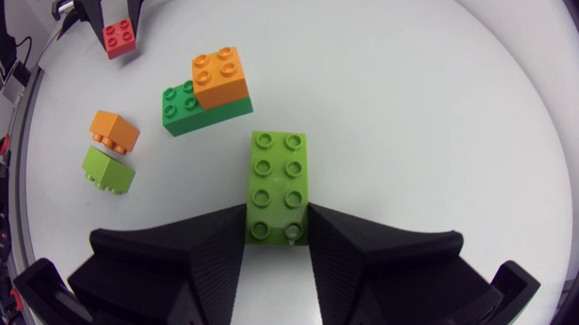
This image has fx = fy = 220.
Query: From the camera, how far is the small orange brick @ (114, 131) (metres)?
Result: 0.115 m
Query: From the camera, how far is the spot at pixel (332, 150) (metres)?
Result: 0.139 m
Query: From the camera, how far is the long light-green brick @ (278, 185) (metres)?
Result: 0.115 m
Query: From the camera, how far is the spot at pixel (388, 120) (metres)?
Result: 0.147 m
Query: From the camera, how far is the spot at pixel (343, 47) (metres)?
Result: 0.172 m
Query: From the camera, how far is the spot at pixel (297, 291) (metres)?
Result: 0.111 m
